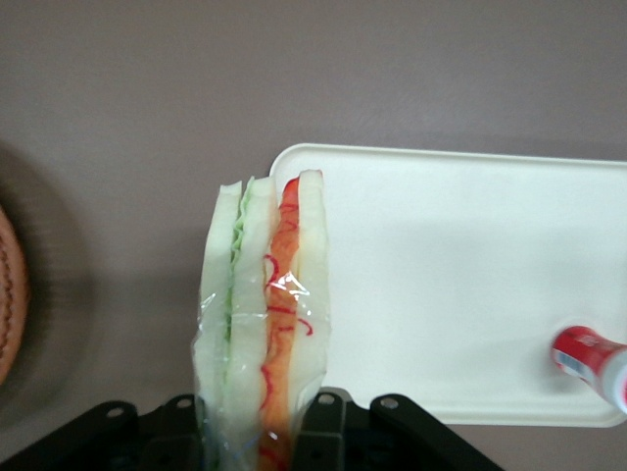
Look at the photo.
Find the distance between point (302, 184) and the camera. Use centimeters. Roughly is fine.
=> 18 centimetres.
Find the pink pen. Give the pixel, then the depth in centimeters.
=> Can't see any pink pen.
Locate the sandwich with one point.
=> (263, 324)
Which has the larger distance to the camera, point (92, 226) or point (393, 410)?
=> Point (92, 226).
